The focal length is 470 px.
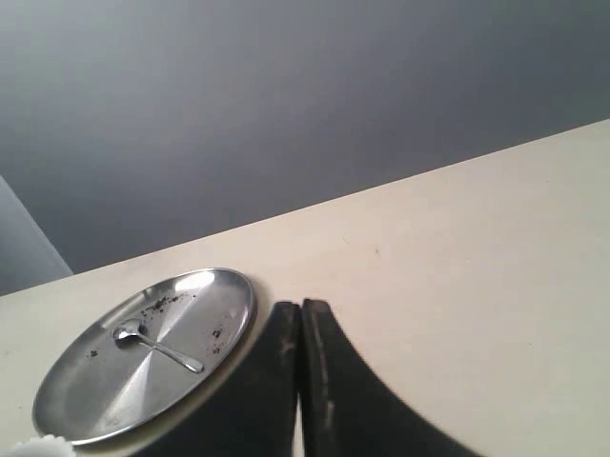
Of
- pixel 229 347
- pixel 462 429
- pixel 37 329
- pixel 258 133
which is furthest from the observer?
pixel 258 133

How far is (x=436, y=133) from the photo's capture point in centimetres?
83.9

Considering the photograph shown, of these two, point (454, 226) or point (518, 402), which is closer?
point (518, 402)

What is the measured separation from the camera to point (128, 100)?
36.06 inches

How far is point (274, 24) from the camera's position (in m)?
0.792

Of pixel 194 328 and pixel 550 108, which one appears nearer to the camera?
pixel 194 328

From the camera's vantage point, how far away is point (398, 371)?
35.6cm

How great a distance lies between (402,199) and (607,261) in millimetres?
247

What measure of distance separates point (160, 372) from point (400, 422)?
455 mm

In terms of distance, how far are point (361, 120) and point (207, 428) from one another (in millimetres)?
818

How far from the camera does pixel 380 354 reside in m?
0.378

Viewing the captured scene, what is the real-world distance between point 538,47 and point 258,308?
0.603 meters

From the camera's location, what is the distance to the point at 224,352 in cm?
45.6

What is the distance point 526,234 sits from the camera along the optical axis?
0.440 m

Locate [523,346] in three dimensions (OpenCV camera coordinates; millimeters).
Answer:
(155, 97, 335)

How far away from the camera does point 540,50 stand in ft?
2.449

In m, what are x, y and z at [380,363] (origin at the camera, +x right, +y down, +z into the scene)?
(0.060, 0.121, 0.370)

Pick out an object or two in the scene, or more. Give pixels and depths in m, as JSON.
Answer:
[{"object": "plate", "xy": [205, 290], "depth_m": 0.568}, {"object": "spoon", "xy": [158, 347], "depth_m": 0.508}]
